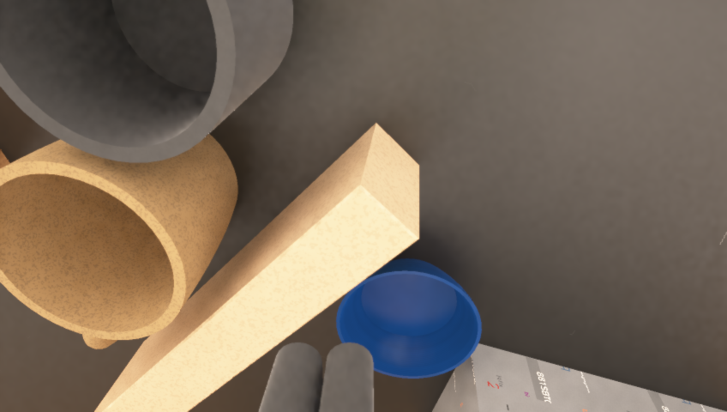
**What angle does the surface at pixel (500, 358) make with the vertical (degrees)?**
0 deg

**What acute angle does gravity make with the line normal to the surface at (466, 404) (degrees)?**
90 deg

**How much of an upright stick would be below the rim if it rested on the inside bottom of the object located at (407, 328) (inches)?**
0.7 in

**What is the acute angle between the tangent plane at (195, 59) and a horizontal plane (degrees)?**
0 deg

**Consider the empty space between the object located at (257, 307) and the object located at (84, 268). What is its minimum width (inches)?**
0.4 in

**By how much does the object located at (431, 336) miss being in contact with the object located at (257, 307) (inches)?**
0.6 in

